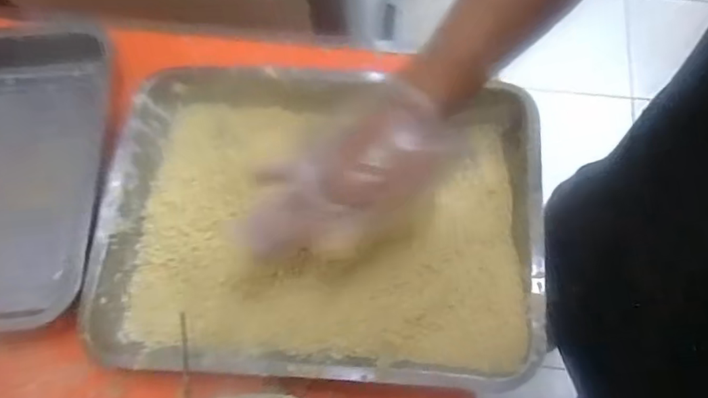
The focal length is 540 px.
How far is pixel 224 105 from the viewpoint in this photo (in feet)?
1.870

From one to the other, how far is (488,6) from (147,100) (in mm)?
343

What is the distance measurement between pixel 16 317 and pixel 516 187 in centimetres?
46.4

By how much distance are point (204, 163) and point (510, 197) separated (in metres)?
0.303

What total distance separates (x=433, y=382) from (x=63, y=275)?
36.3 centimetres

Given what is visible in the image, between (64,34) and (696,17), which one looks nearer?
(64,34)

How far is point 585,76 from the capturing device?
163.7 cm

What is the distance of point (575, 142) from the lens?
5.288ft

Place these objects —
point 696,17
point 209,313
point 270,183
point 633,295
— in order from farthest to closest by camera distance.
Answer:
point 696,17
point 270,183
point 209,313
point 633,295

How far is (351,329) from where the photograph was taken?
1.500 ft

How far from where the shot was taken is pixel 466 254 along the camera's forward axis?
0.474 meters

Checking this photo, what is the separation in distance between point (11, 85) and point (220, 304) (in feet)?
1.184

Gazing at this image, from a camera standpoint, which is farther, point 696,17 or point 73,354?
point 696,17

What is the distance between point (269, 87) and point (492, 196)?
0.251 metres

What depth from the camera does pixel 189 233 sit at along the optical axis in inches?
20.33

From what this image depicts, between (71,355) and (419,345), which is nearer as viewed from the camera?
(419,345)

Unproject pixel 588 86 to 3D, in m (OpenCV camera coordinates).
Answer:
(0.736, -0.352, 1.629)

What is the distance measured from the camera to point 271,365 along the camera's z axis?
44.0cm

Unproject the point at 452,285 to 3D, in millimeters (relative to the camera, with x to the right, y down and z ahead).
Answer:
(86, 75, 456)

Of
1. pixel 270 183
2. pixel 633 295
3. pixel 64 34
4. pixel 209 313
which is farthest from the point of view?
pixel 64 34

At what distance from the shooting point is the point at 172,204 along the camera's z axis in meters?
0.533

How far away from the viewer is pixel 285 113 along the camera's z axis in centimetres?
56.7

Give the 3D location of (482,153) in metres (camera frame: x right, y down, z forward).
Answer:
(0.131, -0.045, 0.533)
